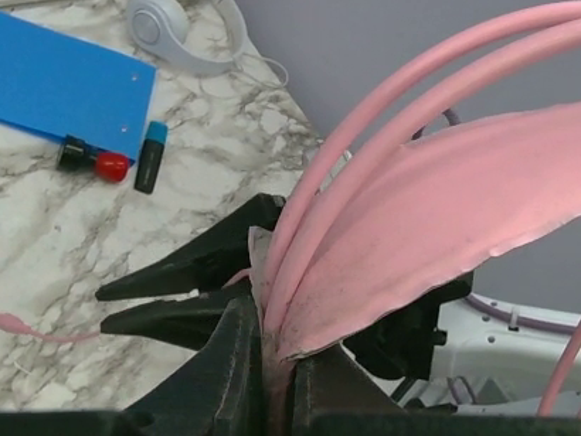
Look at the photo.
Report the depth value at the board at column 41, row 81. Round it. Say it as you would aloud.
sixty-nine centimetres
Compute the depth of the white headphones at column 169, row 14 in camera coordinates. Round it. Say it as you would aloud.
seventy-seven centimetres
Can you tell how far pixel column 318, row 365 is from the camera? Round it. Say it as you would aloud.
nine centimetres
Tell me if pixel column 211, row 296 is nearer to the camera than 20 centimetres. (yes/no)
no
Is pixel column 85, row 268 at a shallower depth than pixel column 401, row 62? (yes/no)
yes
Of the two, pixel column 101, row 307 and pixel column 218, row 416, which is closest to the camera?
pixel column 218, row 416
